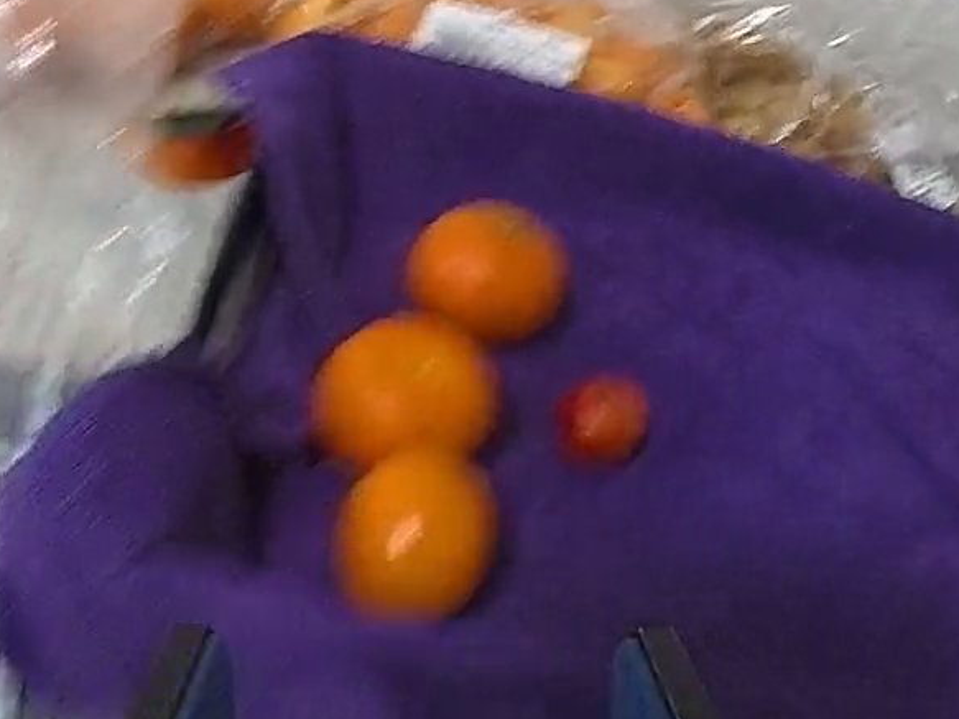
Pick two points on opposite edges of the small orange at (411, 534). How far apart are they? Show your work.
Real size ≈ 3.3 cm
Endpoints: (336, 534), (495, 534)
Apparent size = 495 − 336 = 159 px
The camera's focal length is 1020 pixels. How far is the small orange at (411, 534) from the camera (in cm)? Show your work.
Depth = focal length × real size / apparent size = 1020 × 3.3 / 159 = 21.2 cm
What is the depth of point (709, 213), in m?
0.329
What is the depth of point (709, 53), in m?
0.376
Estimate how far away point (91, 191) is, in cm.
25.4
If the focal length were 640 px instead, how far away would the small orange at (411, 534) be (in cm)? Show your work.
Depth = focal length × real size / apparent size = 640 × 3.3 / 159 = 13.3 cm
